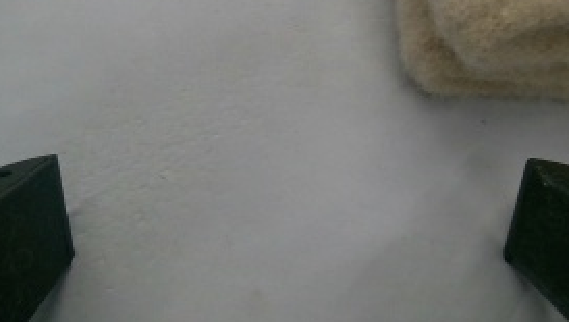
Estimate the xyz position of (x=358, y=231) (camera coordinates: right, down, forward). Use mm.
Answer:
(16, 15, 99)

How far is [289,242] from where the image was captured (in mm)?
96

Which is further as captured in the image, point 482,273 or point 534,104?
point 534,104

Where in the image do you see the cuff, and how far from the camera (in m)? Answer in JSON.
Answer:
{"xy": [547, 19], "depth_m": 0.086}

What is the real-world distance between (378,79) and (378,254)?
0.151 feet

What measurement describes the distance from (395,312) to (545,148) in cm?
5.7

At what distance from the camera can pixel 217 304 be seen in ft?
0.292

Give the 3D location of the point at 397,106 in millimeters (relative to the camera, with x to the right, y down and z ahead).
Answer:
(28, -13, 115)

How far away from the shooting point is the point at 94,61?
0.114 metres

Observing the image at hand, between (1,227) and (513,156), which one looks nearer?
(1,227)

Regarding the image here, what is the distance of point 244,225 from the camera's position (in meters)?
0.097

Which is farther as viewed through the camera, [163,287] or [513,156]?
[513,156]

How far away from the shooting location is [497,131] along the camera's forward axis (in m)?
0.113

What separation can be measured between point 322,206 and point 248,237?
0.059ft

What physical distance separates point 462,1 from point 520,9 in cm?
1.1

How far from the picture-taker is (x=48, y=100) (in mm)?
108

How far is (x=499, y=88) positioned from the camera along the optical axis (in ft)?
0.368

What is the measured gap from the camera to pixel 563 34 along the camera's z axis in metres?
0.091
